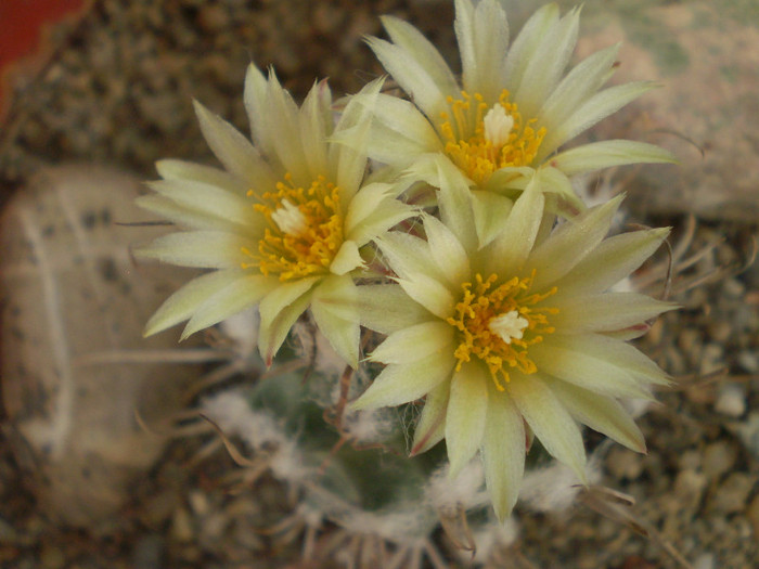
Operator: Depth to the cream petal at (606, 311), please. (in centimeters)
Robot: Approximately 8.5 centimeters.
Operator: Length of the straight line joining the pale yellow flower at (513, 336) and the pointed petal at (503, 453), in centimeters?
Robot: roughly 0.9 centimeters
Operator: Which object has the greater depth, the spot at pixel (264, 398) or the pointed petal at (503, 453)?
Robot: That would be the spot at pixel (264, 398).
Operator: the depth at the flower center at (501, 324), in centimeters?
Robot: Around 8.5 centimeters.
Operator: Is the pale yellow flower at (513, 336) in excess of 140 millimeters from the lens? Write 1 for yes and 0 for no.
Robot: 0
